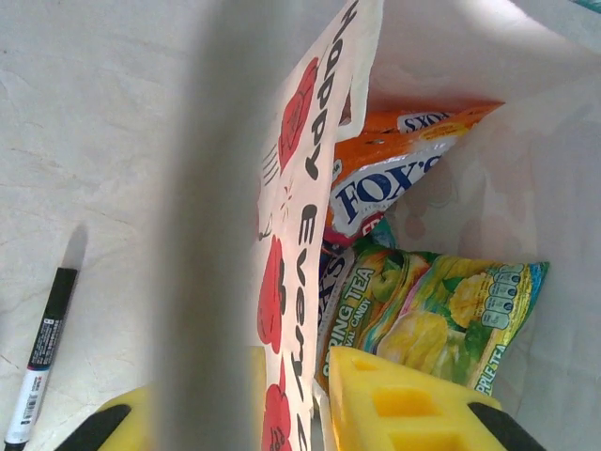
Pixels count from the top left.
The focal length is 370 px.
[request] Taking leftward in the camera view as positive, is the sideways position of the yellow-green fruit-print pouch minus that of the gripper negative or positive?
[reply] negative
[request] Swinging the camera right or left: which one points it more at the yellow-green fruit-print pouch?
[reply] right
